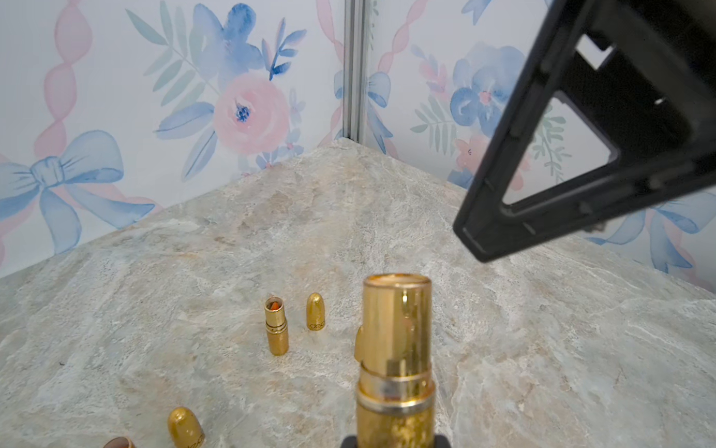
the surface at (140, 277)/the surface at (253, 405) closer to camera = surface at (253, 405)
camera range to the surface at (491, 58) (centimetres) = 56.1
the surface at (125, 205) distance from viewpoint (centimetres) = 50.0
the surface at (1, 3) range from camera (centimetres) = 36.4
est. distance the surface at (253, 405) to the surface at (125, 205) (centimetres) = 33.7
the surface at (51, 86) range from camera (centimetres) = 40.9
